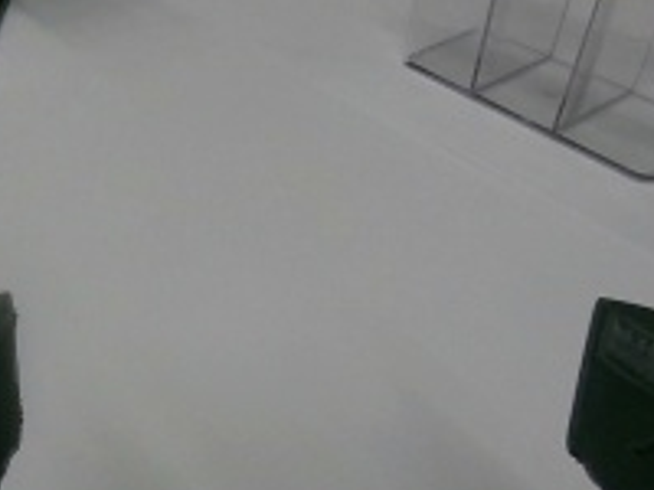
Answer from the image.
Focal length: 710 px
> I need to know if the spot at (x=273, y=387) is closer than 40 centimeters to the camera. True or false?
true
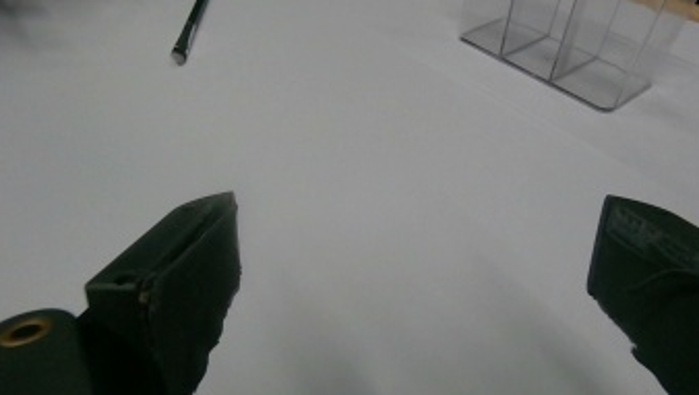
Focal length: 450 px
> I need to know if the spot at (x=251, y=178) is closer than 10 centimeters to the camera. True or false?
false
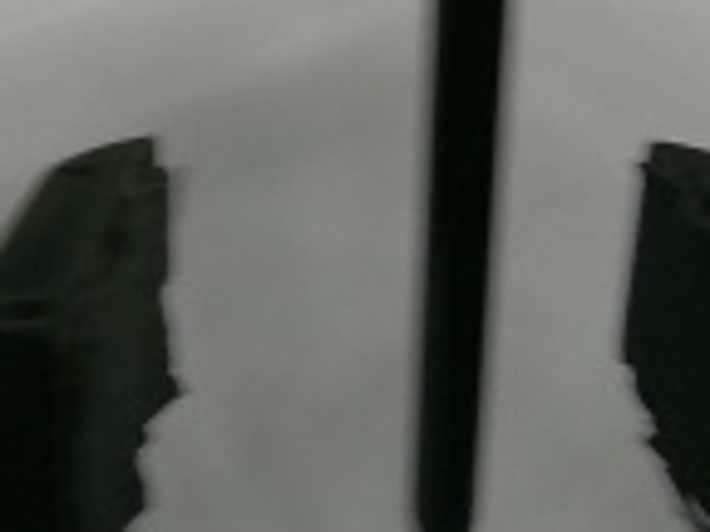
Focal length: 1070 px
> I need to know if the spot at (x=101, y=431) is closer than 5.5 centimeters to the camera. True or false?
false
